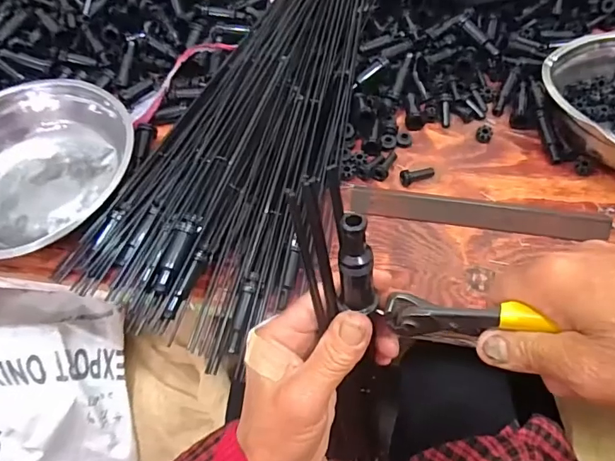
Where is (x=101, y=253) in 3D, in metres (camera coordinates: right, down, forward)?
(-0.206, 0.023, 0.497)

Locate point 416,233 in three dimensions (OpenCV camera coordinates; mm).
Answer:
(117, 3, 499)

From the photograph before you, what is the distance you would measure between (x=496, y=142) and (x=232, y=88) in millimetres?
315

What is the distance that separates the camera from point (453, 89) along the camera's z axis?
0.565 m

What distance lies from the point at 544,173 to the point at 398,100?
0.192m

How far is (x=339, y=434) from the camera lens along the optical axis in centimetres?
62.6

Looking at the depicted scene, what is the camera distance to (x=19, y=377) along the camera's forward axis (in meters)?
0.862

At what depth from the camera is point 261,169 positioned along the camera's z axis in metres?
0.504

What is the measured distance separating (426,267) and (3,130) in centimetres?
51.4

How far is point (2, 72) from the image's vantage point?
0.647 metres

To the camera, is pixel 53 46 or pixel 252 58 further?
pixel 53 46

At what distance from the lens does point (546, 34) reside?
1.986 feet

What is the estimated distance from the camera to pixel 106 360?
2.872ft

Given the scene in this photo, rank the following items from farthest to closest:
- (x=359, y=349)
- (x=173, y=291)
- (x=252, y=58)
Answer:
(x=252, y=58)
(x=173, y=291)
(x=359, y=349)

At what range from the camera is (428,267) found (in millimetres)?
478

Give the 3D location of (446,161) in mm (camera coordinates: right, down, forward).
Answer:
(163, -80, 542)

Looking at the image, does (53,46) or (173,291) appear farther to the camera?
(53,46)

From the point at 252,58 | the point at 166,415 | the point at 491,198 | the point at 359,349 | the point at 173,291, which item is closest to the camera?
the point at 359,349

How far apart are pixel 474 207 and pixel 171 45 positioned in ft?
1.448

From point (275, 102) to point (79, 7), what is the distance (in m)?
0.350

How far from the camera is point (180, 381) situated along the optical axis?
870 mm

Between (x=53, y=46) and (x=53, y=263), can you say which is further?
(x=53, y=46)

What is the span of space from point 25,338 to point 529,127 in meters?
0.855
